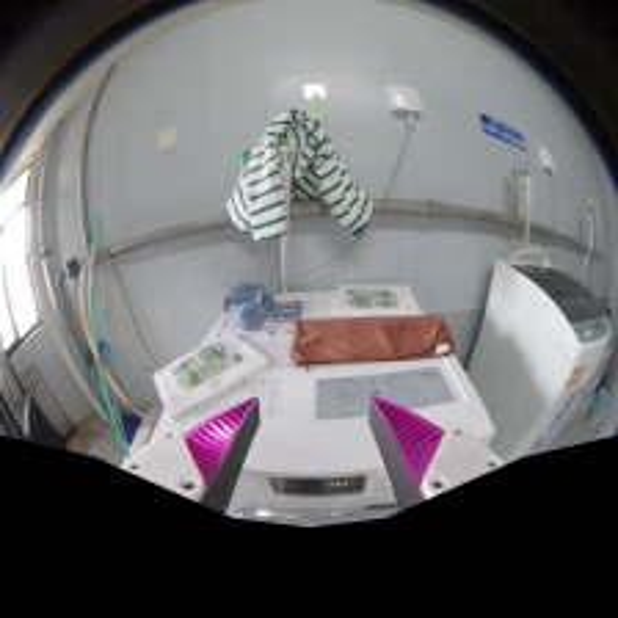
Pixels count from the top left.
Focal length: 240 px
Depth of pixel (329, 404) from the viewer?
38.3 cm.

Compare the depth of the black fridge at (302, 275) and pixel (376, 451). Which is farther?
Not in this picture.

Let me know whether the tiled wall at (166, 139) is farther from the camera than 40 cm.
Yes.

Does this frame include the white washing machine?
Yes.

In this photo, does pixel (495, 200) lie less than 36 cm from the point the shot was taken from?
No.

